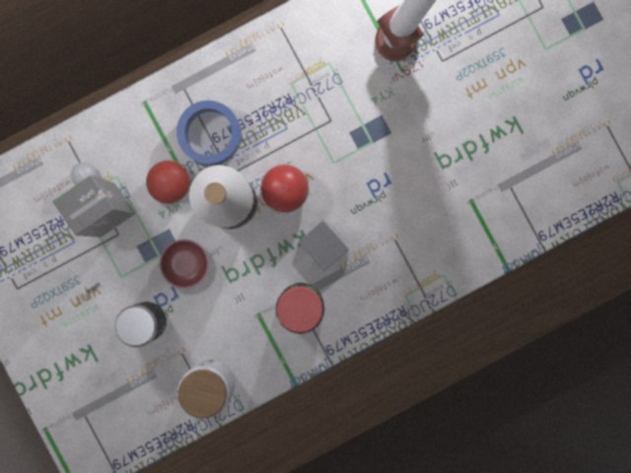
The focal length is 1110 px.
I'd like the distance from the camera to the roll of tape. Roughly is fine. The roll of tape sits about 1.8 meters away.
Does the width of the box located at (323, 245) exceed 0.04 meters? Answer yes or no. yes
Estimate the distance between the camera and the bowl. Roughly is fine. It's about 1.8 meters away.
